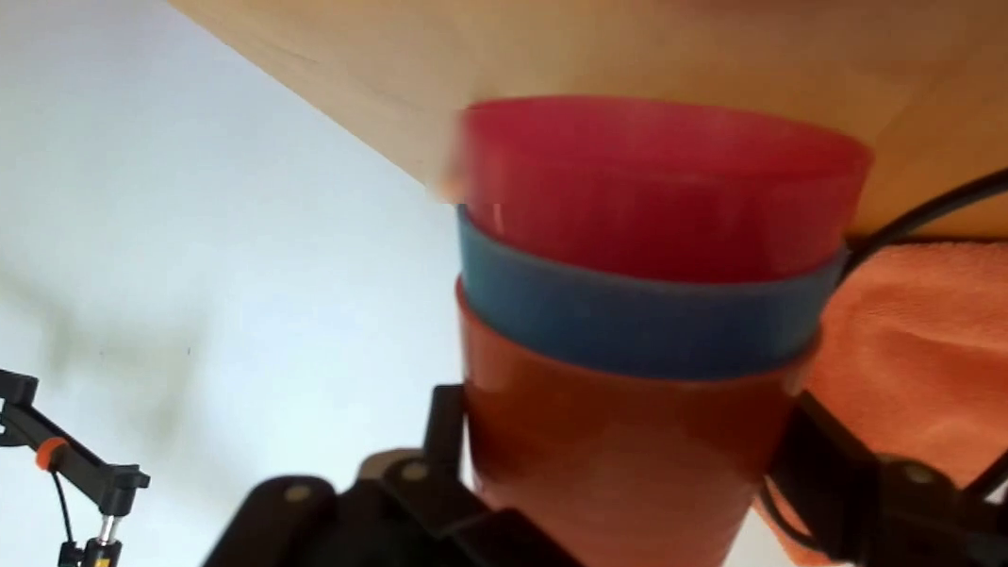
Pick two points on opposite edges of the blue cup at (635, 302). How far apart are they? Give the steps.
True size ≈ 6.4 cm
Edges: (460, 279), (817, 326)
Apparent size = √((817 − 460)² + (326 − 279)²) = 360 px
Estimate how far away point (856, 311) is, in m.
0.296
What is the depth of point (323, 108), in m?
0.388
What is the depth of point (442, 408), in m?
0.147
